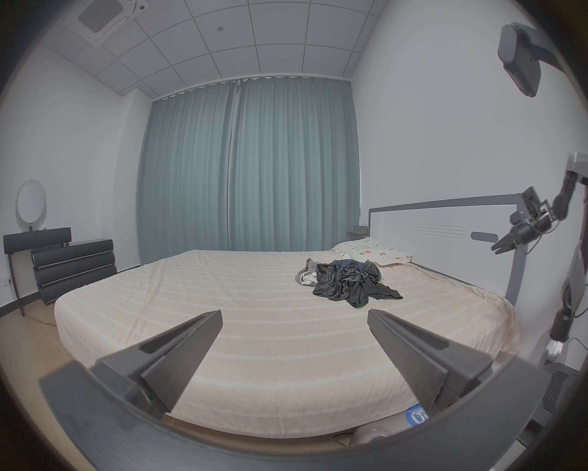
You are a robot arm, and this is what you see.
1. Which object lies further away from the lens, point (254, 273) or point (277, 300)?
point (254, 273)
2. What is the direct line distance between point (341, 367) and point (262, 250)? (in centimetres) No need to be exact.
176
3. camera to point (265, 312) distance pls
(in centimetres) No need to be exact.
53
